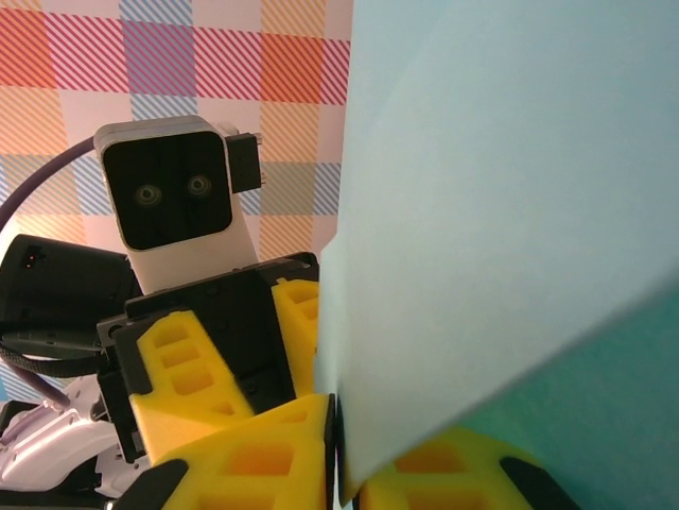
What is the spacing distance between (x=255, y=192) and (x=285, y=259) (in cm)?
47.8

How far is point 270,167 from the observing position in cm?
62.6

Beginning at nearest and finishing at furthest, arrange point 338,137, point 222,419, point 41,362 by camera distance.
point 222,419, point 41,362, point 338,137

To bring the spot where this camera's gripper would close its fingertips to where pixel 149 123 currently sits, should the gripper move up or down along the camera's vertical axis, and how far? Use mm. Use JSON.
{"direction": "up", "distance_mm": 84}

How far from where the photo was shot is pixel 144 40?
1.712 ft

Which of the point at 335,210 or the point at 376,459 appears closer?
the point at 376,459

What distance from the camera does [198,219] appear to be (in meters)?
0.166

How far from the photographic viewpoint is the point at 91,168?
556 millimetres

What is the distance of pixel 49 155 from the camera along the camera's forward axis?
0.553 metres

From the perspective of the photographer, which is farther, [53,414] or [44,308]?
[53,414]

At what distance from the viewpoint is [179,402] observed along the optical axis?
108 millimetres

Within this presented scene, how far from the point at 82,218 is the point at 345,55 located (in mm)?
431

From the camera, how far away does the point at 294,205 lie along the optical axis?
66.0 cm

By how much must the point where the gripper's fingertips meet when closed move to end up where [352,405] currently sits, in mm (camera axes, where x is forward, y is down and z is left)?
(-16, -8, -2)

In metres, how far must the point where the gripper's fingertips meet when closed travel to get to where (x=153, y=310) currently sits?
0.097

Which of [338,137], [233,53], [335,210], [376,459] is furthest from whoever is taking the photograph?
[335,210]

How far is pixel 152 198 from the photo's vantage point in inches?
6.05

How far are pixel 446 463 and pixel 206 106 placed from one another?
591 mm

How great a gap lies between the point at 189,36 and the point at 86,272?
1.422 ft

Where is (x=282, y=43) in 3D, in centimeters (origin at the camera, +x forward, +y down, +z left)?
(55.6, -28.6, 6.9)

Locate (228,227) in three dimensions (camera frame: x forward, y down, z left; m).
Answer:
(0.174, -0.012, 0.044)

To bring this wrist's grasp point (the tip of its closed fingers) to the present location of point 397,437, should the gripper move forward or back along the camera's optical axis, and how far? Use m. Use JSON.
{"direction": "back", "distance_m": 0.029}

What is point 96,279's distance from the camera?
8.44 inches

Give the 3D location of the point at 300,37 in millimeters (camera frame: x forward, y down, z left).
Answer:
(557, -294, 45)

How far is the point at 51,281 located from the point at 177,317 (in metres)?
0.105

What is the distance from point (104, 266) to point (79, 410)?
161 mm

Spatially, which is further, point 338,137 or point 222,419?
point 338,137
